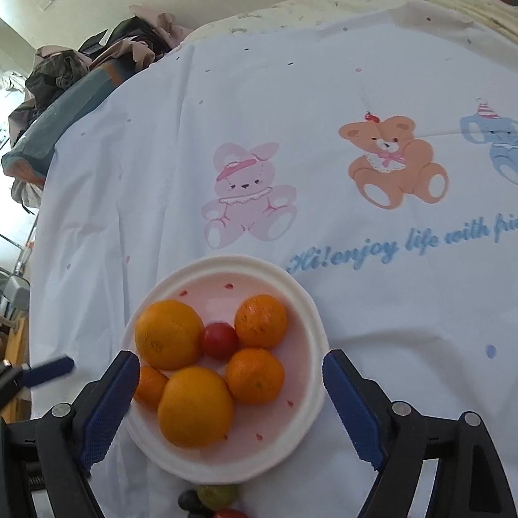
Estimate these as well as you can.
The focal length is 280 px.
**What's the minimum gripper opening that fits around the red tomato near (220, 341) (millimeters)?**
Around 29 millimeters.

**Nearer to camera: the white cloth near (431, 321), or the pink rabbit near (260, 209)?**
The white cloth.

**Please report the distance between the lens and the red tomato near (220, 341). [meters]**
Around 0.212 meters.

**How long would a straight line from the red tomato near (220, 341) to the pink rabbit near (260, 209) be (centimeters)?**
Around 14.6 centimeters.

